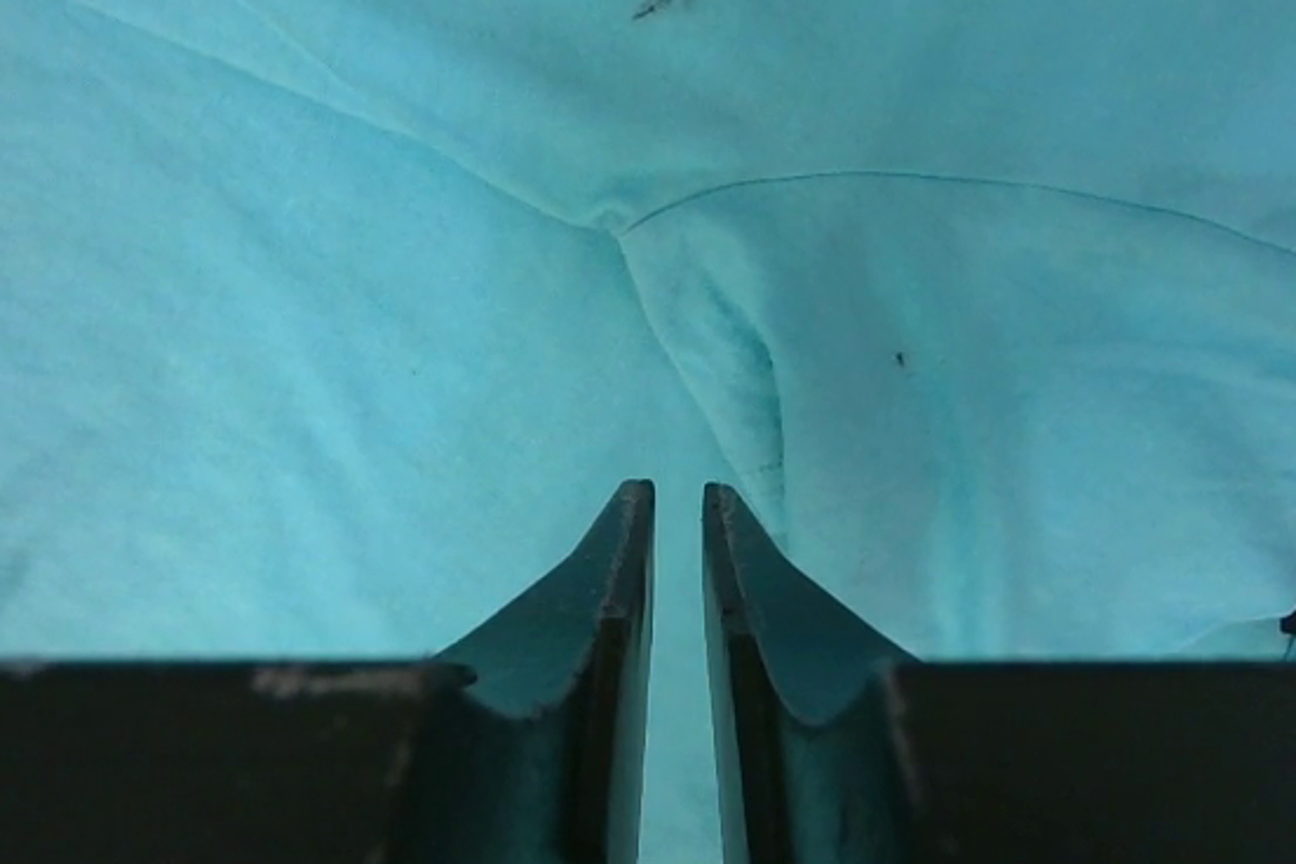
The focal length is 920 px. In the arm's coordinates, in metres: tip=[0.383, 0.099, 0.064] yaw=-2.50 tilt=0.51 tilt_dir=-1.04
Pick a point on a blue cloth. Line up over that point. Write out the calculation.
Blue cloth: pixel (928, 177)
Going straight down, the gripper lands at: (662, 378)
Gap right in the picture ≈ 0.055 m
Gap up in the picture ≈ 0.042 m
Picture right, in the arm's axes = (cos(yaw), sin(yaw)) = (cos(-2.50), sin(-2.50)) = (-0.801, -0.598)
Picture up, in the arm's axes = (-sin(yaw), cos(yaw)) = (0.598, -0.801)
Move = gap right × picture right + gap up × picture up = 0.055 × (-0.801, -0.598) + 0.042 × (0.598, -0.801) = (-0.019, -0.067) m
Target = tip + move = (0.383, 0.099) + (-0.019, -0.067) = (0.364, 0.032) m
Length of the move = √((-0.019)² + (-0.067)²) = 0.070 m
Lined up already (within 0.02 m)? 0.070 ≥ 0.02, so no
